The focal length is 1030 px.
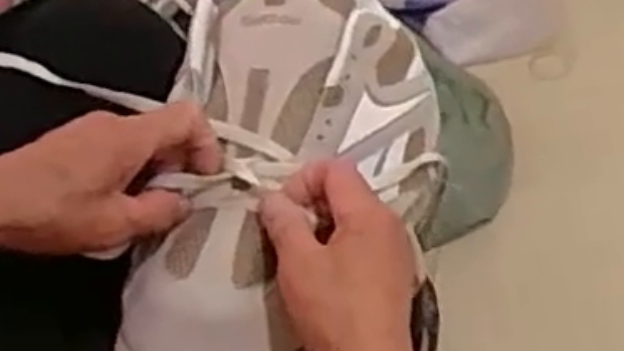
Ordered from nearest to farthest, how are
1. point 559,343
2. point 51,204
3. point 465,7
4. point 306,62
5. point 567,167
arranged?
point 51,204 → point 306,62 → point 559,343 → point 567,167 → point 465,7

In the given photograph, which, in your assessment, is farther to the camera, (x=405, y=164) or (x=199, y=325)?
(x=405, y=164)

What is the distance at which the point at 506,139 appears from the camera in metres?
1.16

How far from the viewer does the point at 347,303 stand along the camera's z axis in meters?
0.47

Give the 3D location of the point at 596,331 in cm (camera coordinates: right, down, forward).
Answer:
(29.2, 16.1, 104.7)

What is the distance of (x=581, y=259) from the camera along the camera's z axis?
3.657 feet

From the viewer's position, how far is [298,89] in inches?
22.41

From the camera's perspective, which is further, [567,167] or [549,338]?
[567,167]

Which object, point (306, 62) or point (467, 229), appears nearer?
point (306, 62)

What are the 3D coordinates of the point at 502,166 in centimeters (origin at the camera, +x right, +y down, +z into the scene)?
(21.2, -1.0, 113.6)

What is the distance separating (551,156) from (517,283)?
0.18 meters

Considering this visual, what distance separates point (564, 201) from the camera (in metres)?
1.17

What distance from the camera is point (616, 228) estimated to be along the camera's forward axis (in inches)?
44.40

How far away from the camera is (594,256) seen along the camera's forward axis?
43.83 inches

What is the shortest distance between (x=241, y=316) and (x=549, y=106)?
833mm

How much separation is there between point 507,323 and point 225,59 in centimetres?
60.3

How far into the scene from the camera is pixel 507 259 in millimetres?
1145

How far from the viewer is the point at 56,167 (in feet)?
1.68

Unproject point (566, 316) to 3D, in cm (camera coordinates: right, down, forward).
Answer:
(26.7, 14.9, 107.2)

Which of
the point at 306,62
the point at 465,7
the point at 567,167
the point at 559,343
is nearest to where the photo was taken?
the point at 306,62

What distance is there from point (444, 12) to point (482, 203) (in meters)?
0.32

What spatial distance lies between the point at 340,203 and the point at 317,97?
0.08m

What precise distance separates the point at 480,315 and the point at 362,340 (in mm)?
663
